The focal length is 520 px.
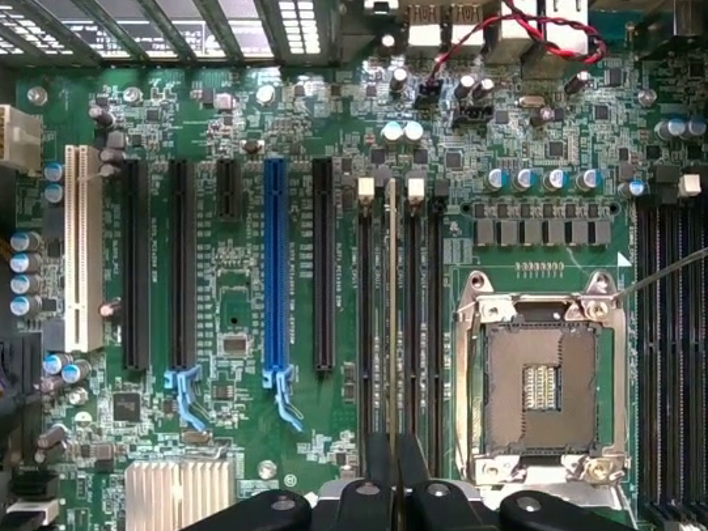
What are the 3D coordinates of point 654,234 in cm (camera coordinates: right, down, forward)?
(13.5, -1.4, 22.8)

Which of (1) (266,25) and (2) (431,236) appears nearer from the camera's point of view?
(1) (266,25)

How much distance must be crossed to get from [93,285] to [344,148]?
123mm

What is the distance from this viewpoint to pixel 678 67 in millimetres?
231

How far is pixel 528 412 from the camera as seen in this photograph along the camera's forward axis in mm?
229

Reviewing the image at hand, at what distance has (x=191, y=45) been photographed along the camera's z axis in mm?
226

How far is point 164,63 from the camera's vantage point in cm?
22.5

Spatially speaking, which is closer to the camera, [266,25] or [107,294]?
[266,25]

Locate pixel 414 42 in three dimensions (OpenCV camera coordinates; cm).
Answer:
(2.5, -9.4, 21.3)

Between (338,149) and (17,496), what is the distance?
20.6cm

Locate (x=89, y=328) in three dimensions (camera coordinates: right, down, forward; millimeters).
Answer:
(-110, 26, 214)

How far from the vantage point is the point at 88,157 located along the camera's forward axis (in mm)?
212

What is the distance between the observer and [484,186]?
23.0 centimetres

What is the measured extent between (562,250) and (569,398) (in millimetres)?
66

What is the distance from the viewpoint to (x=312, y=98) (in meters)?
0.229

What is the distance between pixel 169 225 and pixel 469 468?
0.170 metres

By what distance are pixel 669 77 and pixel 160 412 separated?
0.275 m

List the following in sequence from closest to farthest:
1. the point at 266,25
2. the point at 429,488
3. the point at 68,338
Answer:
the point at 429,488 < the point at 266,25 < the point at 68,338

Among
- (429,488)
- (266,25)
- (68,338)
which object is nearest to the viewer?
(429,488)

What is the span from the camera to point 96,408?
228 millimetres

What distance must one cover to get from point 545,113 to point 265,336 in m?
0.154

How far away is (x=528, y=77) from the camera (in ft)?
0.750
